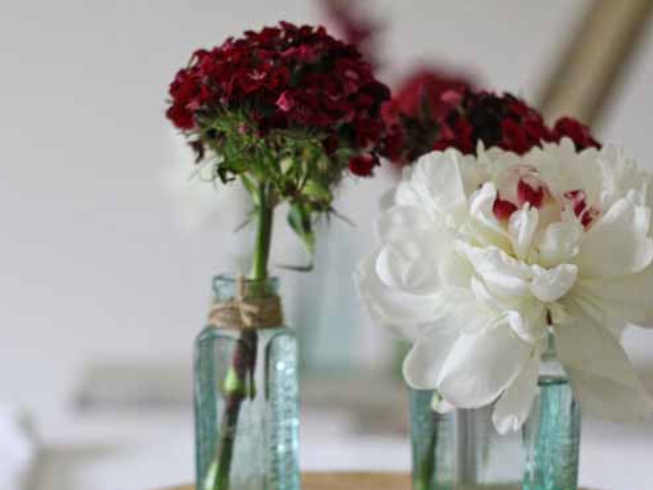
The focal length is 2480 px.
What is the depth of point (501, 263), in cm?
97.8
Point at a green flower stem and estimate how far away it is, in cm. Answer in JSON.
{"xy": [239, 366], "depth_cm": 107.3}
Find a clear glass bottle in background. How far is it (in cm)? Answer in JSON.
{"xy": [247, 410], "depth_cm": 107.6}
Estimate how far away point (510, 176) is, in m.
1.00
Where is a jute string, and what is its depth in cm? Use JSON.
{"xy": [246, 312], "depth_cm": 106.9}
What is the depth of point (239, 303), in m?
1.07
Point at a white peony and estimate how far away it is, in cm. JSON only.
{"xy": [525, 274], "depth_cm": 98.0}
